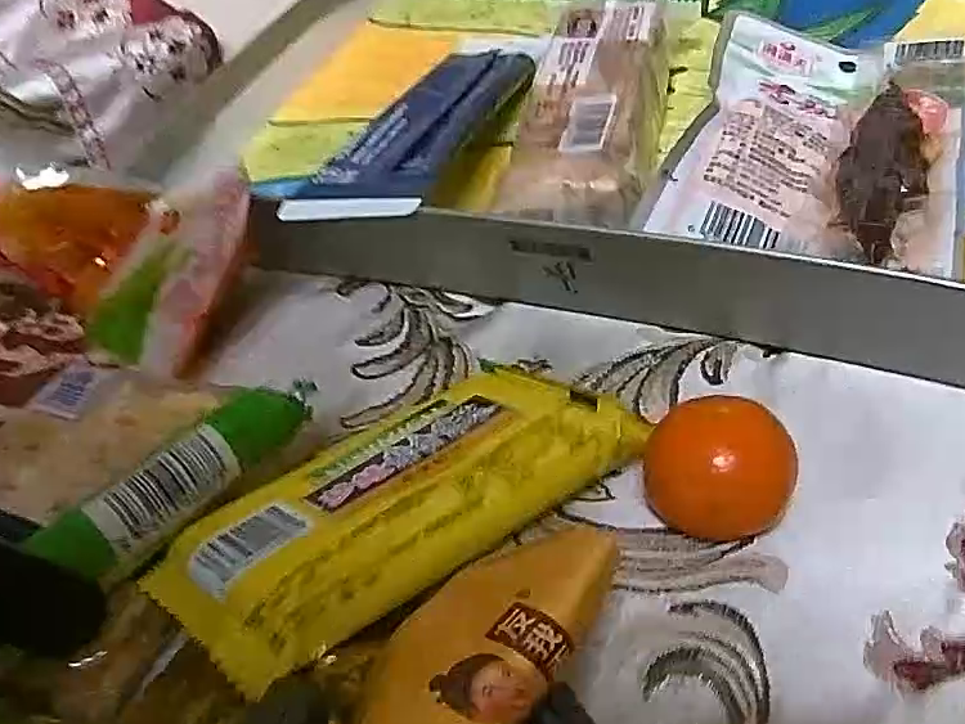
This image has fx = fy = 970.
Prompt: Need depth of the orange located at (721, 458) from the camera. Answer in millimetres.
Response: about 191 millimetres

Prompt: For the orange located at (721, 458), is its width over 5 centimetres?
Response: nope

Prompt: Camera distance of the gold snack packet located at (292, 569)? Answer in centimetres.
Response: about 18.7 centimetres

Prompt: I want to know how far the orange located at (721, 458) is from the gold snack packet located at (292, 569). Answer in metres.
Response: about 0.089 metres

